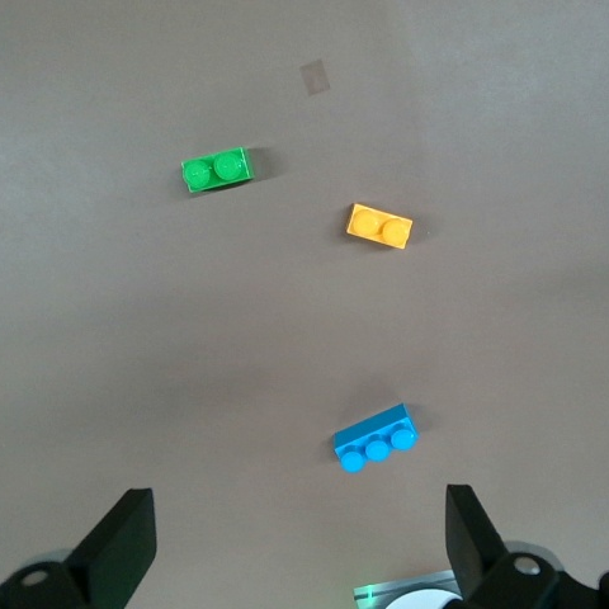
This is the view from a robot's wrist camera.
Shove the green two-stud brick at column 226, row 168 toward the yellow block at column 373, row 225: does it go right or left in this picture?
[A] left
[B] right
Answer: [B] right
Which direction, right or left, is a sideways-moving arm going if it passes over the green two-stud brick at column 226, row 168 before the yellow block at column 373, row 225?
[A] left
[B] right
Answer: [B] right
